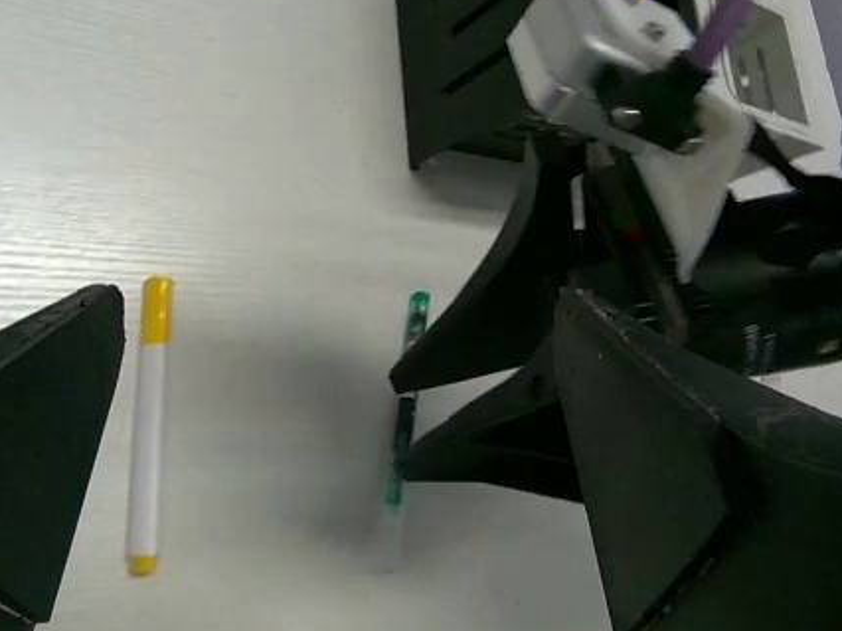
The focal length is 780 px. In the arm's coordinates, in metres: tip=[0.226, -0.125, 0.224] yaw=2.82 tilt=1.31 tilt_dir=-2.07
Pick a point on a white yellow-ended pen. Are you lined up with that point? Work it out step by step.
White yellow-ended pen: at (151, 418)
Where the gripper would land if lowered straight down: (62, 416)
Gap right in the picture ~ 0.036 m
Gap up in the picture ~ 0.002 m
Picture right, in the arm's axes = (cos(yaw), sin(yaw)) = (cos(2.82), sin(2.82)) = (-0.949, 0.316)
Picture up, in the arm's axes = (-sin(yaw), cos(yaw)) = (-0.316, -0.949)
Move = gap right * picture right + gap up * picture up = 0.036 * (-0.949, 0.316) + 0.002 * (-0.316, -0.949) = (-0.035, 0.009) m
New position = tip + move = (0.226, -0.125) + (-0.035, 0.009) = (0.191, -0.116) m
Length of the move = sqrt((-0.035)**2 + 0.009**2) = 0.036 m
Lined up (within 0.02 m)? 0.036 >= 0.02, so no
